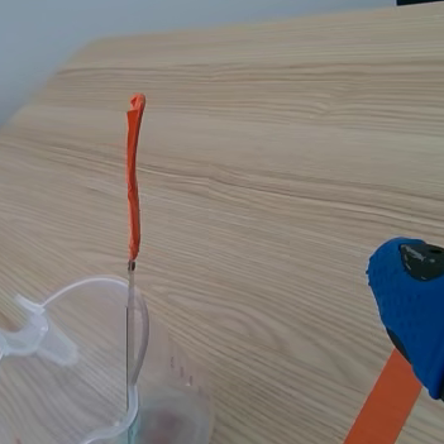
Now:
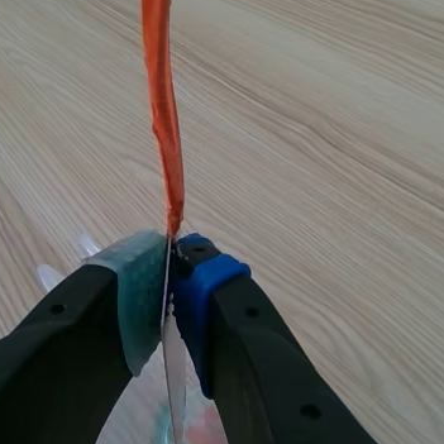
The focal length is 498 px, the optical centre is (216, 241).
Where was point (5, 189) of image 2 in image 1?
out of view
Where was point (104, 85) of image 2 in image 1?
[55, 203]
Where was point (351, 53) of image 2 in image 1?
[231, 113]
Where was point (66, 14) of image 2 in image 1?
[22, 163]
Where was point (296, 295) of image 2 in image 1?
[214, 302]
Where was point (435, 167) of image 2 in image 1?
[303, 170]
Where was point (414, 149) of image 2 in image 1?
[286, 164]
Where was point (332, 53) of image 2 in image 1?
[217, 119]
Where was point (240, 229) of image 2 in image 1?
[167, 269]
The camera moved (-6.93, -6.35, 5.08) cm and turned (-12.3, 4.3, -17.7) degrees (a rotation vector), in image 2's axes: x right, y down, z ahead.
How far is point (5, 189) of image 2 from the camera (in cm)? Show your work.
In image 1: out of view, so can't triangulate
Estimated depth ≈ 37.0 cm
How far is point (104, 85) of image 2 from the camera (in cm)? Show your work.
In image 1: (55, 203)
Lens distortion: small
With the camera's turn undone = (55, 203) rotated by (12.3, -4.3, 17.7) degrees = (42, 33)
Parallax in x = 42 − 104 = -62 px
Pixels from centre = 42 − 216 = -174 px
Depth = (focal length × move right − pixels from centre × move ahead) ÷ parallax = (498 × (-6.93) − (-174) × 5.08) ÷ (-62) = (-3451.14 − (-883.92)) ÷ (-62) = -2567.22 ÷ (-62) = 41.4 cm
